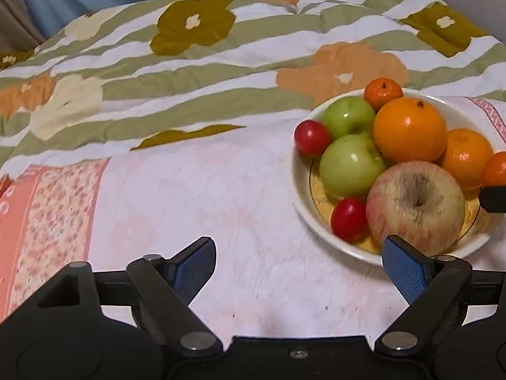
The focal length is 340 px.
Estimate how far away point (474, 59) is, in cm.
68.9
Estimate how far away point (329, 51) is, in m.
0.764
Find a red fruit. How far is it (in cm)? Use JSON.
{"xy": [313, 139], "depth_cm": 28.7}
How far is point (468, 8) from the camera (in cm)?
107.1
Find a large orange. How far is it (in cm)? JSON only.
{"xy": [410, 130], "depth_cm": 24.9}
